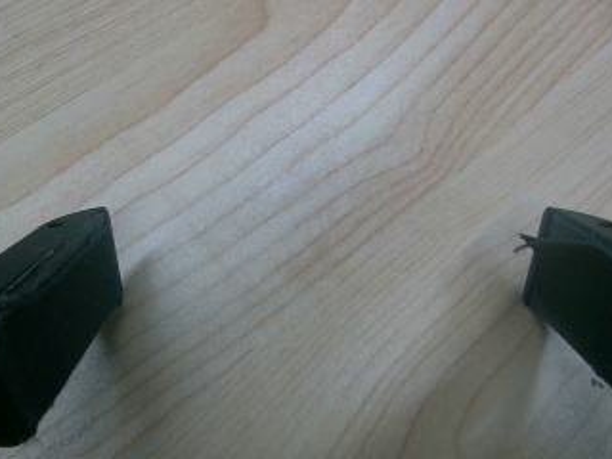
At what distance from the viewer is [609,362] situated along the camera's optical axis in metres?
0.07

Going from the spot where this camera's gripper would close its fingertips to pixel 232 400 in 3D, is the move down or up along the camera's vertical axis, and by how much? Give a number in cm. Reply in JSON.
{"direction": "down", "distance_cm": 3.0}

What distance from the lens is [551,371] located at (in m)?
0.09

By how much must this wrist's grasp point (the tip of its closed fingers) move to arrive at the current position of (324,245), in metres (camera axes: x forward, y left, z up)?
(-0.011, 0.002, 0.003)

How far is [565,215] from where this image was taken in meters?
0.08

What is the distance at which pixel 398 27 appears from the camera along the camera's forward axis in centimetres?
13.1

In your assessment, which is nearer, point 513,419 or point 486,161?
point 513,419

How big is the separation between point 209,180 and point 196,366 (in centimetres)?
4.7

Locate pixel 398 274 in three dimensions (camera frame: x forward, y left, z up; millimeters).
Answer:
(99, -22, -11)

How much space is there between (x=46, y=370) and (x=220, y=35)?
106 mm

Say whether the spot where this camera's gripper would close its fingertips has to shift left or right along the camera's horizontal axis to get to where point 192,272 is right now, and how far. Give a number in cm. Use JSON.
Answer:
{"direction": "left", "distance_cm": 3.3}

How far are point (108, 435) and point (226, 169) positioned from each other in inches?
2.65

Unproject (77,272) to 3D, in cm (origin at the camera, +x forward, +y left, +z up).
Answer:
(7.0, 4.0, -0.7)

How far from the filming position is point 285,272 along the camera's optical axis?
0.324ft

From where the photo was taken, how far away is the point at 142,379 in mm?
88

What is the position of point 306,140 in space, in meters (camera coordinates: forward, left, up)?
(0.114, 0.000, 0.024)

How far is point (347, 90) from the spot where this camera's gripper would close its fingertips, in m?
0.05

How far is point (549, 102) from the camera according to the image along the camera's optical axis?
121mm

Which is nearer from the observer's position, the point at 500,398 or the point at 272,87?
the point at 500,398

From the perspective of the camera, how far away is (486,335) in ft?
0.31

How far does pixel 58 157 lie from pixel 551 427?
13.5cm

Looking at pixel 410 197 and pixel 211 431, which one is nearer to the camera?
pixel 211 431

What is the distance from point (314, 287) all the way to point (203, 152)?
48mm

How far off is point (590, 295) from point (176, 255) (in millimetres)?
85

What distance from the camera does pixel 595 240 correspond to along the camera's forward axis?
0.07 meters
